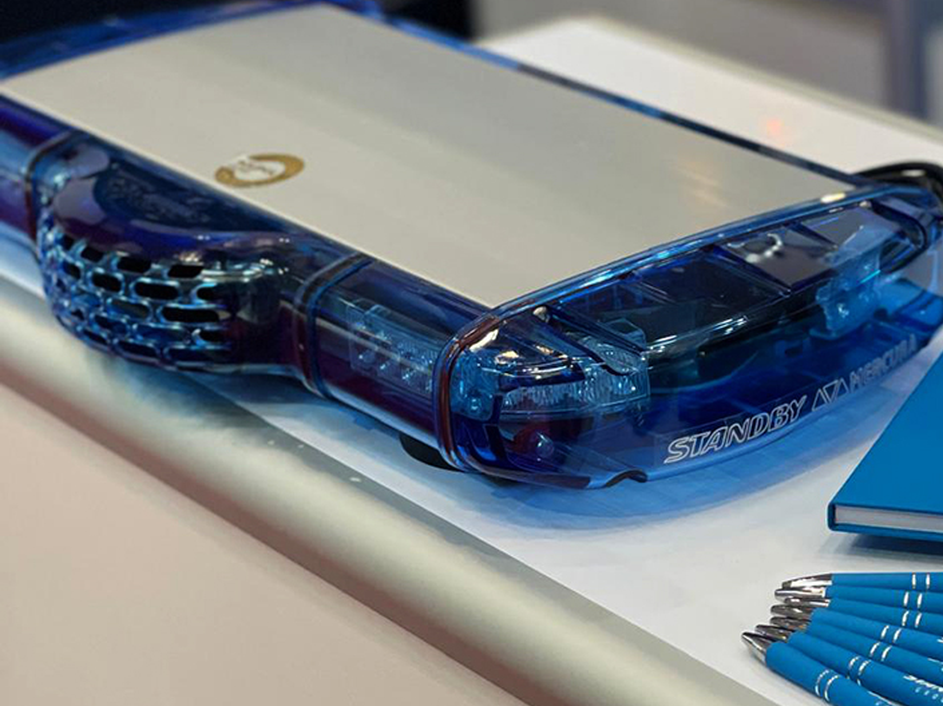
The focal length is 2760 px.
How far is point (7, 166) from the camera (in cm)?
131.2
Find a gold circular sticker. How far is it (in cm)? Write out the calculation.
Location: (258, 170)
Opposite edges: (214, 175), (304, 163)
Size in pixels = √((304 − 214)² + (175 − 163)²) = 91 px
Physical size ≈ 4.1 cm
Depth = focal length × physical size / size in pixels = 2760 × 4.1 / 91 = 124.4 cm
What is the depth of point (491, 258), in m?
1.144
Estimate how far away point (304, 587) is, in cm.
114.2
